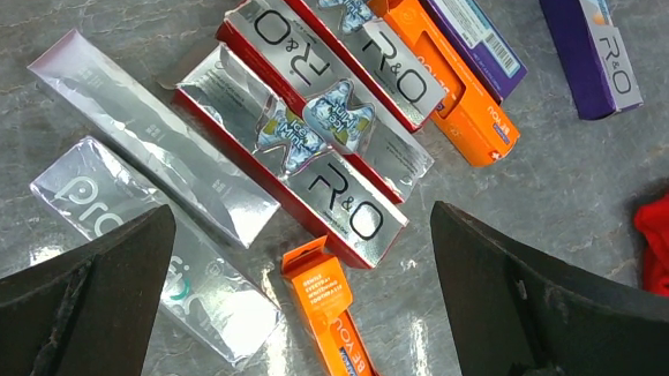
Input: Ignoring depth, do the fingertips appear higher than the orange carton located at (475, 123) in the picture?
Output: No.
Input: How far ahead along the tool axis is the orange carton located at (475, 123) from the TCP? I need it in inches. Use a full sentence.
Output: The orange carton located at (475, 123) lies ahead of the gripper tips, along the gripper axis, by 7 in.
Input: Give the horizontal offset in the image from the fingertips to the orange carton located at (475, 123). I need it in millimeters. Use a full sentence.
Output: The arm's lateral step to align the jaws with the orange carton located at (475, 123) is 144 mm right.
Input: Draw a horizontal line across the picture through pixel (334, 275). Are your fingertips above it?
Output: Yes.
